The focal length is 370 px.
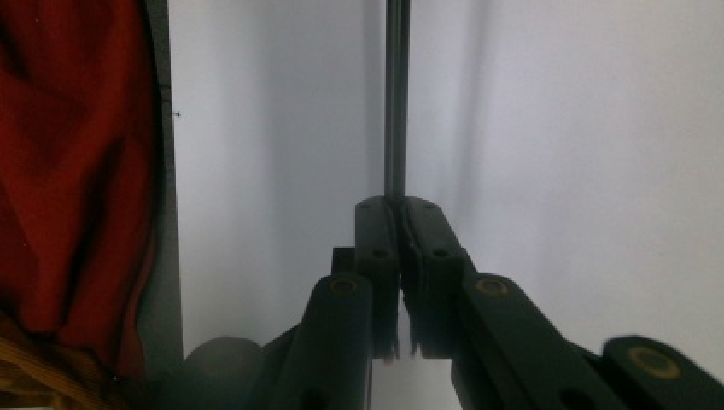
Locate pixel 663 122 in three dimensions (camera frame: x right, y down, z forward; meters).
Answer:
(0.100, -0.027, 0.121)

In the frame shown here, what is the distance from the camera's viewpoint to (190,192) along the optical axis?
15.0 cm

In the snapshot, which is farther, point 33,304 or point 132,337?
point 132,337

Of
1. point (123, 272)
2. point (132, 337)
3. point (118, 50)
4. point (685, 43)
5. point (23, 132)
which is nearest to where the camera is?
point (685, 43)

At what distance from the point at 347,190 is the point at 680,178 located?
113mm

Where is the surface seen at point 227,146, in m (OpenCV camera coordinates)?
(-0.052, -0.023, 0.145)

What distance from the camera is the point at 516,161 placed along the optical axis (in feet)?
0.426

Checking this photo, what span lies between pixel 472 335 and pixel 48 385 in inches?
10.81

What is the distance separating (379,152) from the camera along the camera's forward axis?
0.137m

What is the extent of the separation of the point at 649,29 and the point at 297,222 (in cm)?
13.6

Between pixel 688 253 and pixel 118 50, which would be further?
pixel 118 50

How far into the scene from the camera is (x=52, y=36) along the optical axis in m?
0.202

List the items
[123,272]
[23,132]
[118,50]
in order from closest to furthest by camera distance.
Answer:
[23,132] < [118,50] < [123,272]

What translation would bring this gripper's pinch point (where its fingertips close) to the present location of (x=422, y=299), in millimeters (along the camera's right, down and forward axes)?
(4, 11, -37)

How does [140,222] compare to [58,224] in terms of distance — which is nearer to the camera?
[58,224]

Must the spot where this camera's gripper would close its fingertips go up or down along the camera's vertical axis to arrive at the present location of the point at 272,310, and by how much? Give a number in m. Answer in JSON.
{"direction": "down", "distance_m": 0.035}

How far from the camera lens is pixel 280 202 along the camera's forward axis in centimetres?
14.5

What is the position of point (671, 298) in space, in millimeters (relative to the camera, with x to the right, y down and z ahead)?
(108, 32, 127)

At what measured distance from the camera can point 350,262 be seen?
82mm

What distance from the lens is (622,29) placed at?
4.70 inches

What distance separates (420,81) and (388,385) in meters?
0.118

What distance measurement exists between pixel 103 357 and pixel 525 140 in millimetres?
287

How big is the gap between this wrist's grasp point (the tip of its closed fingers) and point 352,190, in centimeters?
3.3

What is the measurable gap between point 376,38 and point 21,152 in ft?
0.582

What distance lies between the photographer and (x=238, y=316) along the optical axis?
0.507 feet

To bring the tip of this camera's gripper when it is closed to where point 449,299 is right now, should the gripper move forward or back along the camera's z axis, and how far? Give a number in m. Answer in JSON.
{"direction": "back", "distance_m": 0.038}

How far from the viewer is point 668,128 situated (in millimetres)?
121
